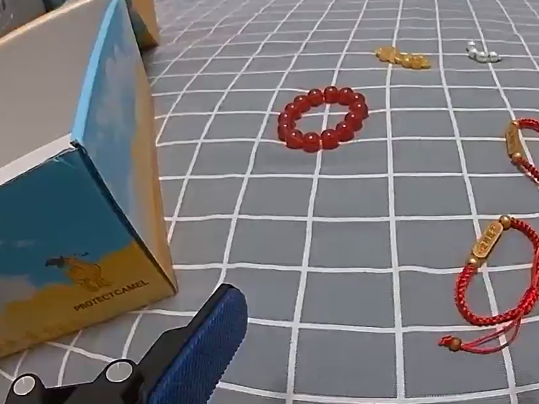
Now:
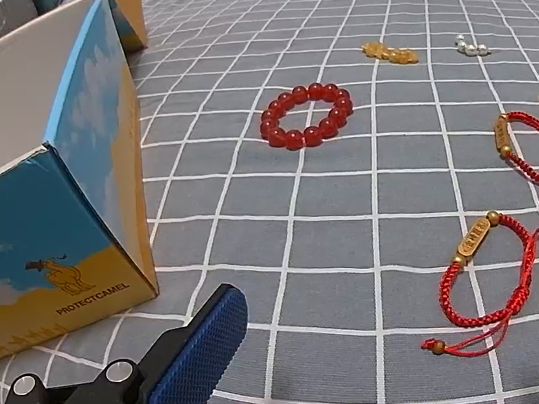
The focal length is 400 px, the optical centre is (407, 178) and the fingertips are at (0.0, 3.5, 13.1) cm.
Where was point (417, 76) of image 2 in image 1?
[430, 81]
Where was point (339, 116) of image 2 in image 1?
[355, 119]
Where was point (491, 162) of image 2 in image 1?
[502, 168]
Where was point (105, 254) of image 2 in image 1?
[128, 251]
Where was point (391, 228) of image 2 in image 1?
[408, 230]
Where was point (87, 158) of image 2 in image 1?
[111, 157]
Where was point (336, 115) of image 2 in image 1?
[352, 118]
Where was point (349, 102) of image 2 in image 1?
[365, 106]
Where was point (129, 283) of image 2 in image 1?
[149, 280]
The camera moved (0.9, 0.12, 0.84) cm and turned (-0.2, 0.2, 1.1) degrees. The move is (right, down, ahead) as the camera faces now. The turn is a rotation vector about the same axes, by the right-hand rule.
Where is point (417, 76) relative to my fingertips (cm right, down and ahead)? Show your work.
Same point in image 1: (430, 81)
Lens distortion: small
With the camera's turn undone = (430, 81) rotated by (0.2, -0.2, -1.1) degrees = (427, 79)
Parallax in x = 427 - 417 = 10 px
Pixels from centre = 427 - 407 = 20 px
Depth = (focal length * move right - pixels from centre * move ahead) / parallax = (400 * 0.9 - 20 * 0.84) / 10 = (360 - 16.8) / 10 = 343.2 / 10 = 34.3 cm
Right of the camera ≈ 0.9 cm
Down from the camera ≈ -9.0 cm
From the fingertips = (right, down, depth) - fingertips = (0.9, -9.0, 34.3) - (0.0, 3.5, 13.1) = (0.9, -12.5, 21.2) cm
If I closed now, would that point be between the fingertips? no
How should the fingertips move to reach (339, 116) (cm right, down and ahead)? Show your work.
Same point in image 1: (355, 119)
Lens distortion: too large to triangulate
Depth ≈ 28.7 cm
Right of the camera ≈ -5.0 cm
Down from the camera ≈ -4.6 cm
From the fingertips = (right, down, depth) - fingertips = (-5.0, -4.6, 28.7) - (0.0, 3.5, 13.1) = (-5.0, -8.1, 15.6) cm
If I closed now, would that point be between the fingertips? no
